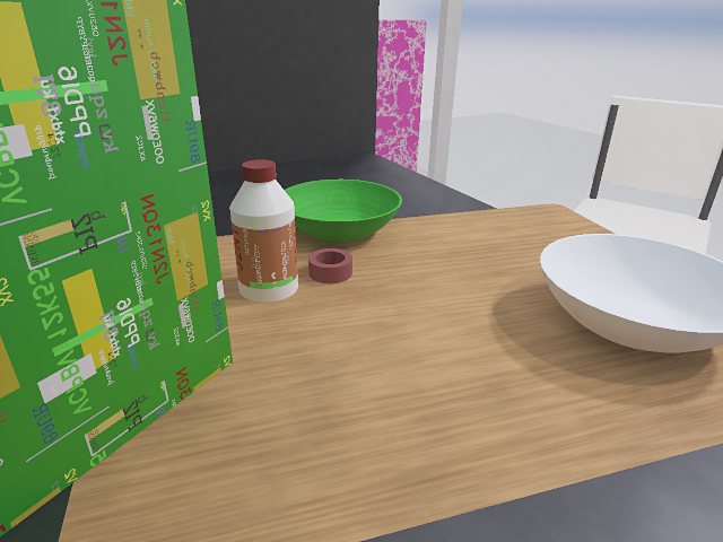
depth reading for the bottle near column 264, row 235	18.1 inches
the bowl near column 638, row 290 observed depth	19.9 inches
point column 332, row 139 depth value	38.1 inches
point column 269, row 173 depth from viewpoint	17.8 inches
